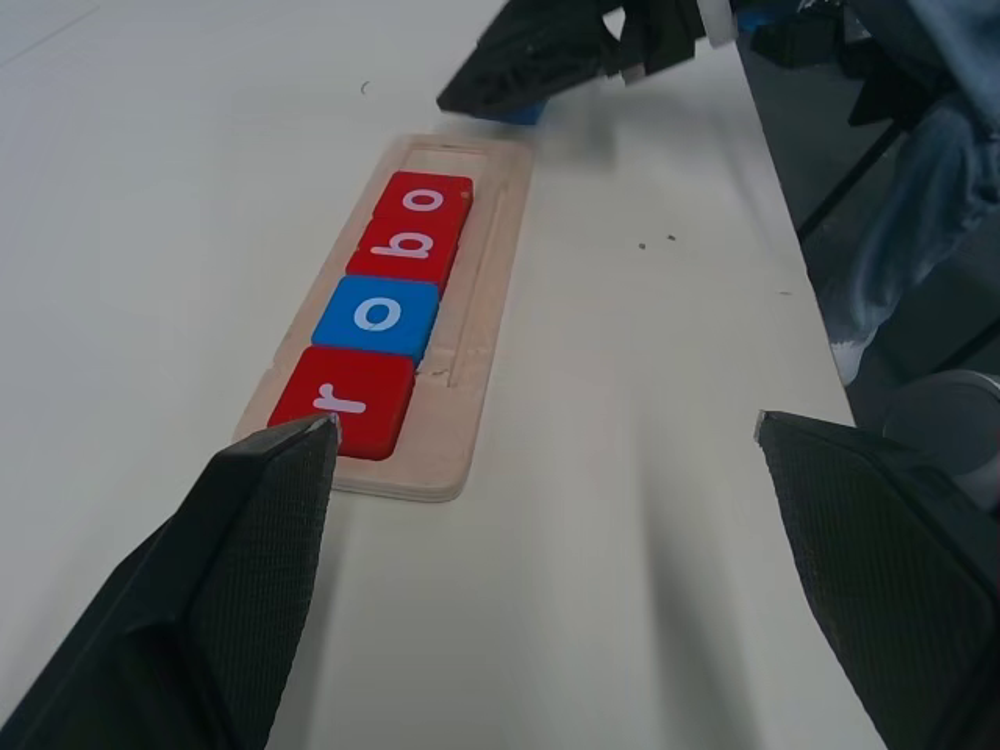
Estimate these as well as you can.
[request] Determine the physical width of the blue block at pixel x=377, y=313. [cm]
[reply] approximately 3.5 cm
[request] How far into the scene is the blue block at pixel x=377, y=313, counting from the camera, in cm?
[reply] approximately 20.5 cm
